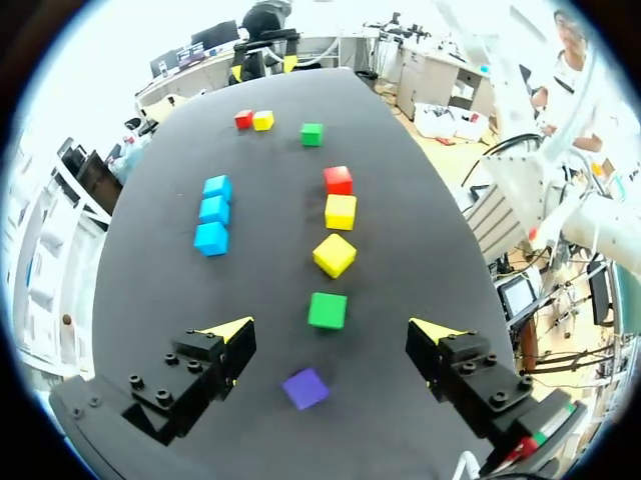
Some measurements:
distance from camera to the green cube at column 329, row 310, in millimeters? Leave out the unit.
186
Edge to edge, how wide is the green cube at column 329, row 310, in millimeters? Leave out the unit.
35
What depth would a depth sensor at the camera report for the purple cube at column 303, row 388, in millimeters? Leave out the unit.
152
